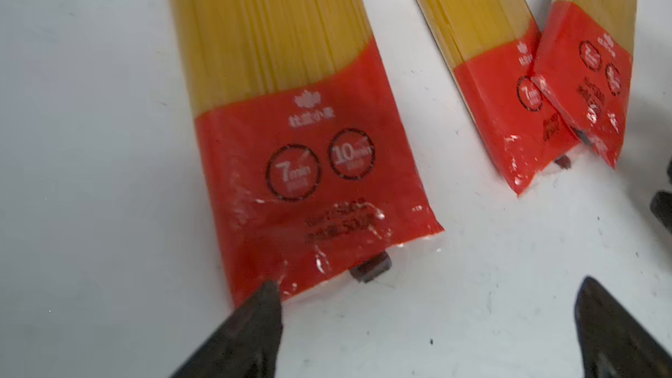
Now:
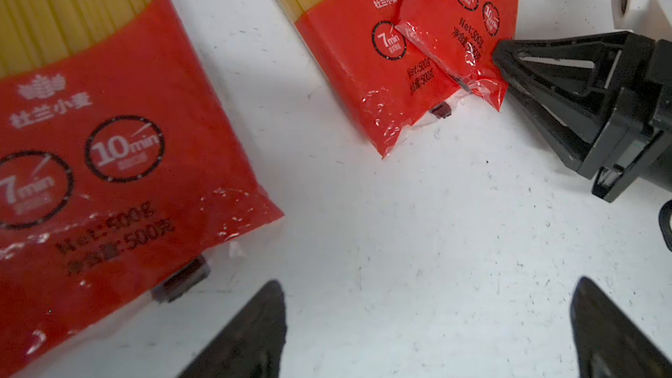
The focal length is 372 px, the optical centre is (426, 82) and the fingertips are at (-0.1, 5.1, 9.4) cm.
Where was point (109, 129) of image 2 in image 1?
[343, 137]
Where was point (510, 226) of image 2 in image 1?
[618, 286]
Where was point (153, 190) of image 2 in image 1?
[365, 190]
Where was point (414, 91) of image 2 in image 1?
[545, 141]
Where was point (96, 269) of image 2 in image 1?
[325, 243]
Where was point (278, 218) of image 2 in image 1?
[439, 232]
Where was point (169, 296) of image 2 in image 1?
[364, 278]
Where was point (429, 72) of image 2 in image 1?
[556, 124]
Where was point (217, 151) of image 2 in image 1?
[403, 167]
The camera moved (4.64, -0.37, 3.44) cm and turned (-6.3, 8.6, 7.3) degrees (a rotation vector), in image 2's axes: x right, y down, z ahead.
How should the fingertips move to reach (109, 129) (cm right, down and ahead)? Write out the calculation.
Match in image 1: (343, 137)
Lens distortion: small
Corrected for the turn = (343, 137) rotated by (6.3, -8.6, -7.3) degrees = (289, 111)
Parallax in x = 289 - 109 = 180 px
Pixels from centre = 289 - 426 = -137 px
Depth = (focal length × move right - pixels from centre × move ahead) / parallax = (372 × 4.64 - (-137) × 3.44) / 180 = (1726.08 - (-471.28)) / 180 = 2197.36 / 180 = 12.2 cm
Right of the camera = (x - centre x) × depth / focal length = (109 - 426) × 12.2 / 372 = -10.4 cm
Down from the camera = (y - centre y) × depth / focal length = (129 - 82) × 12.2 / 372 = 1.5 cm
From the fingertips = (right, down, depth) - fingertips = (-10.4, 1.5, 12.2) - (-0.1, 5.1, 9.4) = (-10.3, -3.6, 2.8) cm
Between the fingers? no
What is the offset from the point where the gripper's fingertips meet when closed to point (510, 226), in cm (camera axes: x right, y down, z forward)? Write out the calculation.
Match in image 1: (618, 286)
Lens distortion: small
Corrected for the turn = (618, 286) rotated by (6.3, -8.6, -7.3) degrees = (564, 205)
Parallax in x = 564 - 510 = 54 px
Pixels from centre = 564 - 426 = 138 px
Depth = (focal length × move right - pixels from centre × move ahead) / parallax = (372 × 4.64 - 138 × 3.44) / 54 = (1726.08 - 474.72) / 54 = 1251.36 / 54 = 23.2 cm
Right of the camera ≈ 5.3 cm
Down from the camera ≈ 8.4 cm
From the fingertips = (right, down, depth) - fingertips = (5.3, 8.4, 23.2) - (-0.1, 5.1, 9.4) = (5.4, 3.3, 13.8) cm
Between the fingers? no
